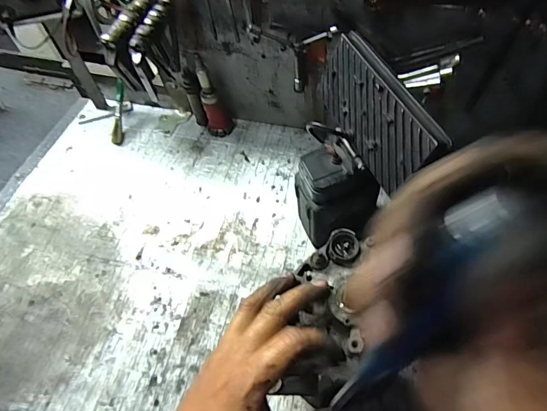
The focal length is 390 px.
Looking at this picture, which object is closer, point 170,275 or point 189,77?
point 170,275

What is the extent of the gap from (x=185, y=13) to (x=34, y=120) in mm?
503

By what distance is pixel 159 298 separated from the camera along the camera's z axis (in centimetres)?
63.0

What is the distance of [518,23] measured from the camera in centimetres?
45.2

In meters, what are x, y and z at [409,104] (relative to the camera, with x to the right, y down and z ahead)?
(0.151, -0.112, 0.405)

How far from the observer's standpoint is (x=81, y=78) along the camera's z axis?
787 mm

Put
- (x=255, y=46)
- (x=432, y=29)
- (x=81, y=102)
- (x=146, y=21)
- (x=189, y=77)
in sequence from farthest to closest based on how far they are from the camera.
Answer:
(x=81, y=102)
(x=189, y=77)
(x=255, y=46)
(x=146, y=21)
(x=432, y=29)

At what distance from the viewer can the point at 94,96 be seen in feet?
2.718

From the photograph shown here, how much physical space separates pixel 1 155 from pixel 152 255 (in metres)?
0.454

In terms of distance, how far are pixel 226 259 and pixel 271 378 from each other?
0.370 m

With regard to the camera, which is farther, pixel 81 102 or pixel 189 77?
pixel 81 102

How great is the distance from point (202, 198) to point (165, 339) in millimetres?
237

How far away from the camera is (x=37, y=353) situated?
23.87 inches

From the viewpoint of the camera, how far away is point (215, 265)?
0.648m

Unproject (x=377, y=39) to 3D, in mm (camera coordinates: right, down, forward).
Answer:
(159, -255, 558)

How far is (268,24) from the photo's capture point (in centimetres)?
58.4

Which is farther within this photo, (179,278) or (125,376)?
(179,278)

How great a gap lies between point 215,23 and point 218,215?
0.322m

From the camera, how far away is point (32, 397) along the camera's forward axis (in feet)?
1.900

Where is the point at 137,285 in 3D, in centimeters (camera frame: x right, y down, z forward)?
(-20.5, 11.9, 64.5)

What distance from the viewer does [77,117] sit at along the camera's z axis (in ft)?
2.775

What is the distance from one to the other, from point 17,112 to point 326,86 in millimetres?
765

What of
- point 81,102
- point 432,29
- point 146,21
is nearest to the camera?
point 432,29
